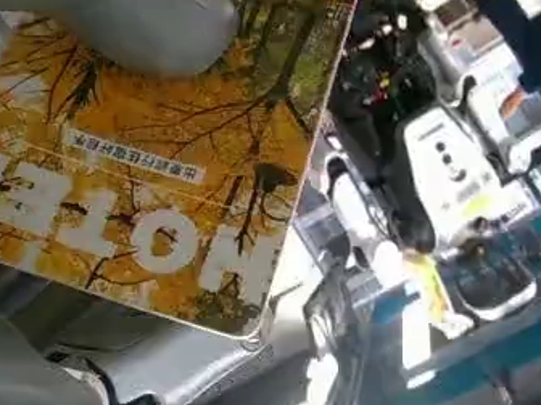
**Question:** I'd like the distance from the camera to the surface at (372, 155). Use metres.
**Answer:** Looks like 2.167 metres.

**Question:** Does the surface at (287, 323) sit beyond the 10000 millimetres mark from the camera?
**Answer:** no

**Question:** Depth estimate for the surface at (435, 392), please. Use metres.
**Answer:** Around 4.617 metres.

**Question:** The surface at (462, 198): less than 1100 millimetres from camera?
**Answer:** no

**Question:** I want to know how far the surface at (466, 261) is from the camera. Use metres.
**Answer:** Roughly 2.259 metres from the viewpoint.

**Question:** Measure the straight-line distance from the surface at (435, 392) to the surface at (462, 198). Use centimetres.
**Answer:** Close to 284.6 centimetres.

